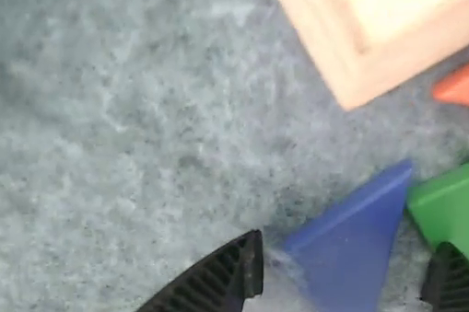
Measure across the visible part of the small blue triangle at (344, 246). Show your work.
Actual size ≈ 2.7 cm
Edge pixels: (294, 233), (388, 258)
Apparent size = √((388 - 294)² + (258 - 233)²) = 97 px
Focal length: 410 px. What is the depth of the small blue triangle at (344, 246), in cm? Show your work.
Distance from the camera = focal length · actual size / apparent size = 410 · 2.7 / 97 = 11.4 cm
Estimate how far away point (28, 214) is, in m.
0.119
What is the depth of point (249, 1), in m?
0.095
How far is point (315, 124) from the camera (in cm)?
10.6
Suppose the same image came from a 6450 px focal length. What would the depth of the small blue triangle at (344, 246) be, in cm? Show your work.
Distance from the camera = focal length · actual size / apparent size = 6450 · 2.7 / 97 = 179.5 cm
